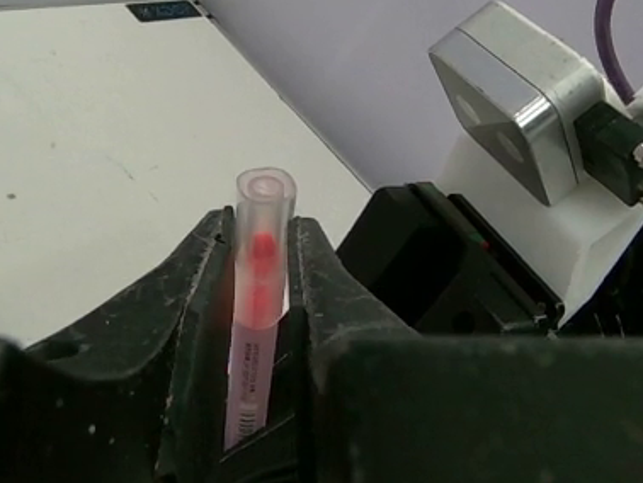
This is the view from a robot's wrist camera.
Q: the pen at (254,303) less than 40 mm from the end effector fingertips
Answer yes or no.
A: Yes
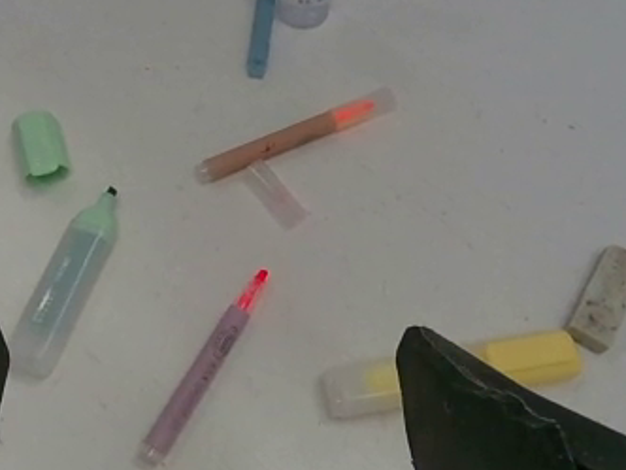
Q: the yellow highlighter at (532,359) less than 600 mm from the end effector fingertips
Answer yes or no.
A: Yes
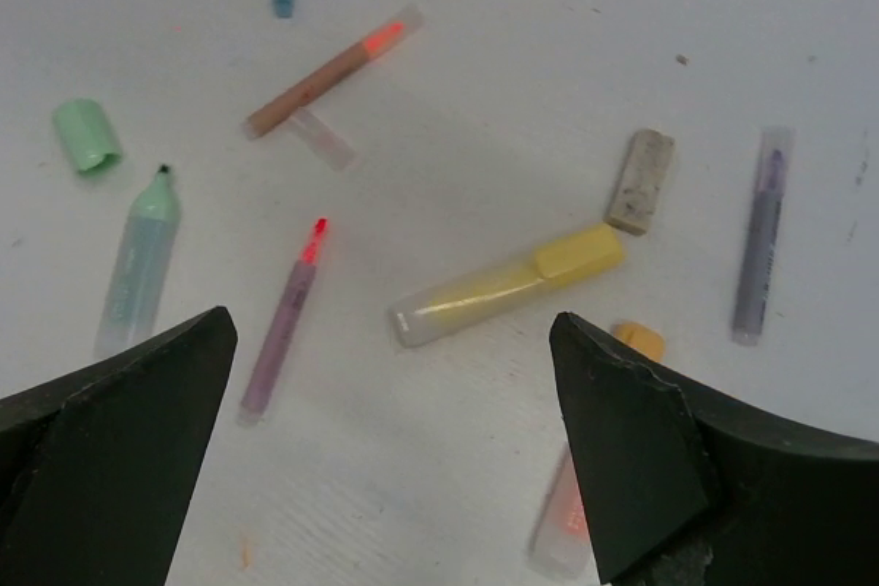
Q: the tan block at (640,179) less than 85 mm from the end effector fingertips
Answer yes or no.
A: No
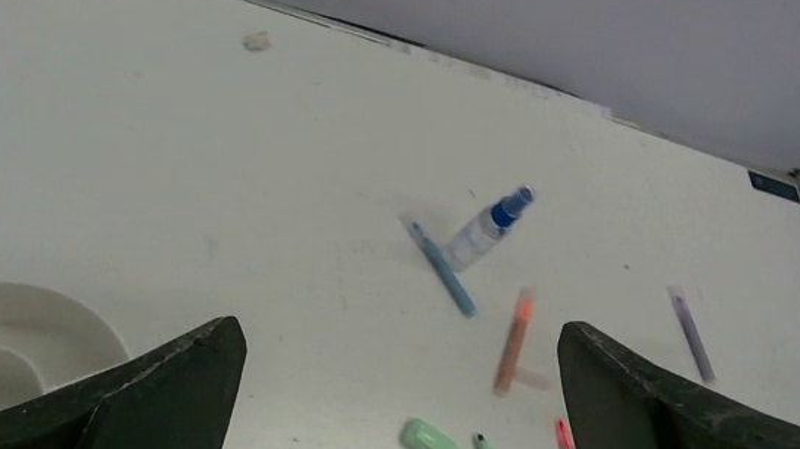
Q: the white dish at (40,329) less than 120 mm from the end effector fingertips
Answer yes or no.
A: No
